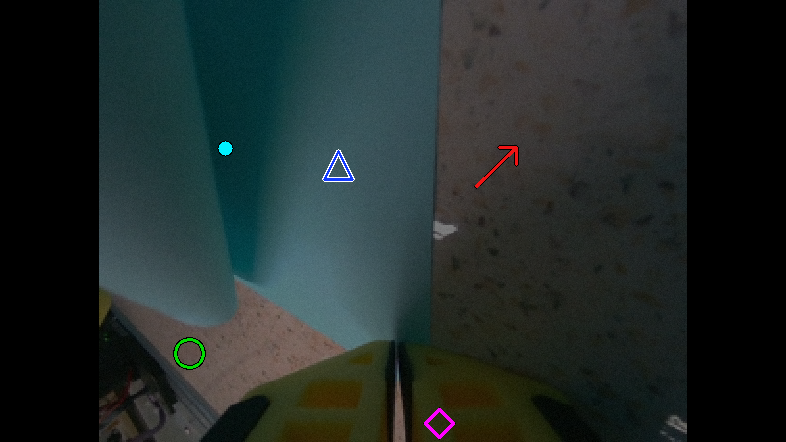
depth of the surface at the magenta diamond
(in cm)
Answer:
Estimated at 5.5cm.
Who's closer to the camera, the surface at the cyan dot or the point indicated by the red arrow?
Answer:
The point indicated by the red arrow is closer to the camera.
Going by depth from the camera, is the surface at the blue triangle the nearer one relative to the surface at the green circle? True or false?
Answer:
True.
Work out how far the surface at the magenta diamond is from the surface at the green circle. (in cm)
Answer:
Around 26.0cm.
